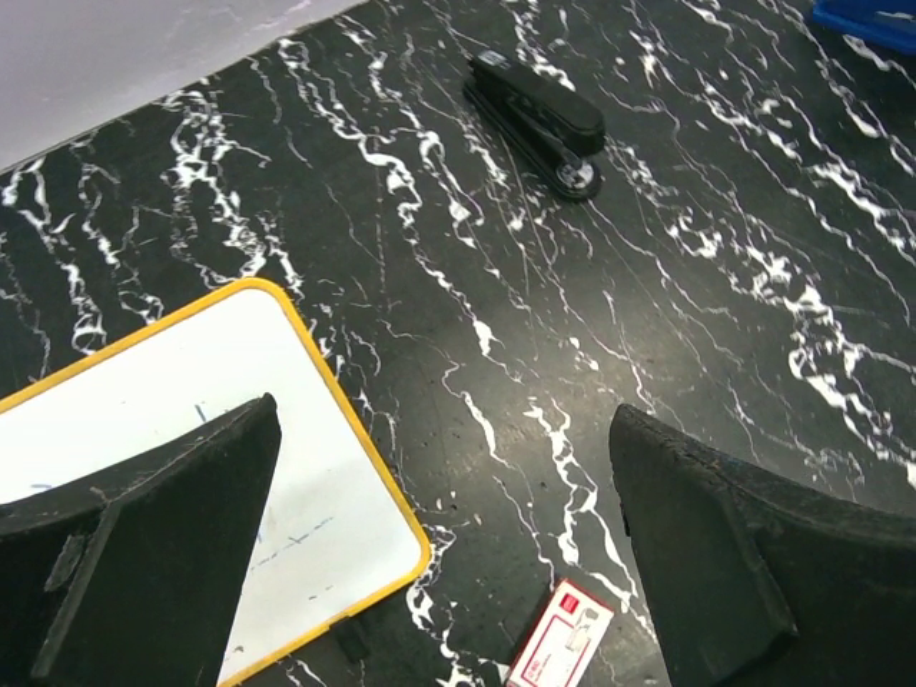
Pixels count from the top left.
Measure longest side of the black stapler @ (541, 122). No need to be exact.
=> about 14 cm
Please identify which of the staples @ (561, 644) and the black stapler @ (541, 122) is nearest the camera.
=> the staples
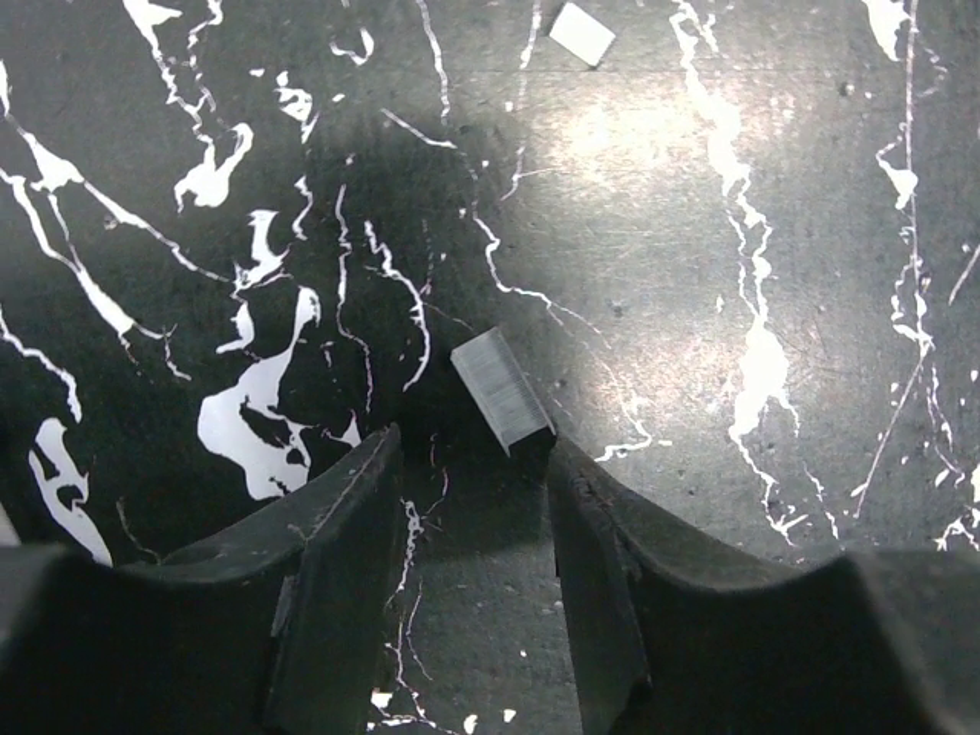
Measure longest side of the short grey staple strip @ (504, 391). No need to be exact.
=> about 3 cm
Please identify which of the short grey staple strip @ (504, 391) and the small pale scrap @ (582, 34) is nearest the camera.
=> the small pale scrap
